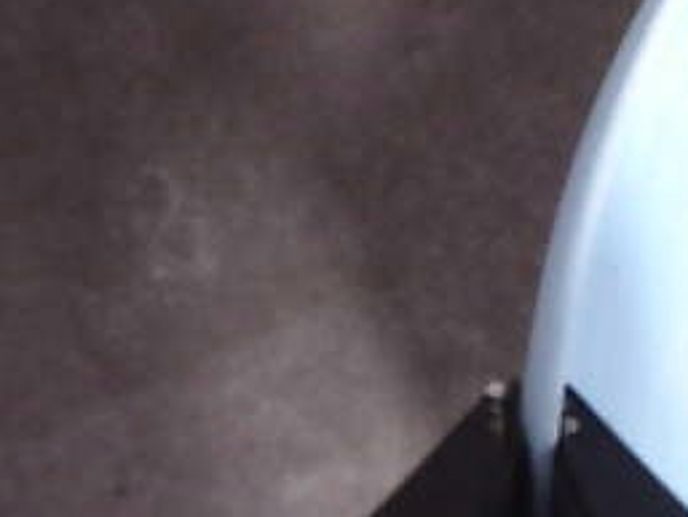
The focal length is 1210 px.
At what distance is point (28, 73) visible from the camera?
0.243 metres

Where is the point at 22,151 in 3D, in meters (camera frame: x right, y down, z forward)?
(-0.060, -0.021, 0.241)

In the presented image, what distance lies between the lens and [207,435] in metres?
0.236

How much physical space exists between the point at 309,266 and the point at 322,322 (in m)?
0.011

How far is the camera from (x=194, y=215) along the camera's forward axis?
240 mm

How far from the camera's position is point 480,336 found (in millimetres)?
240

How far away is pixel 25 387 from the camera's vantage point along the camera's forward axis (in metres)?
0.235

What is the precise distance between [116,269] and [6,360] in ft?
0.081

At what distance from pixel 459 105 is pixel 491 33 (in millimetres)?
17

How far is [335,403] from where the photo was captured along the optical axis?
9.33 inches

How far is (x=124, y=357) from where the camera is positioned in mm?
237

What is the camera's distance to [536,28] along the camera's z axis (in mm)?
248

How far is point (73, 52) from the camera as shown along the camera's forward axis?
244mm

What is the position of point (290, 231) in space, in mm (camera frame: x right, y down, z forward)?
(-10, -5, 241)

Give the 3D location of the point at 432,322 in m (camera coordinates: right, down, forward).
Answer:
(0.017, 0.013, 0.240)

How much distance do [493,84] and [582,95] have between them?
0.019 metres

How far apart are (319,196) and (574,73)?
0.059 m

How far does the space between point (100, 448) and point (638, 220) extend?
124mm
